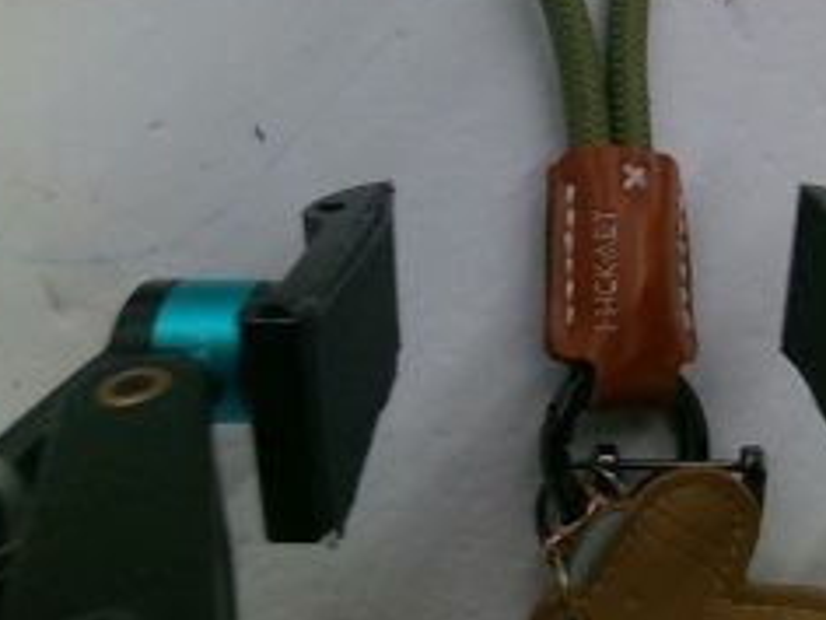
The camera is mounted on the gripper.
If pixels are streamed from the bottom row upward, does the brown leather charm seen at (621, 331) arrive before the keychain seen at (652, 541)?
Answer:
no
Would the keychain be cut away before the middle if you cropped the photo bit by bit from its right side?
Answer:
yes
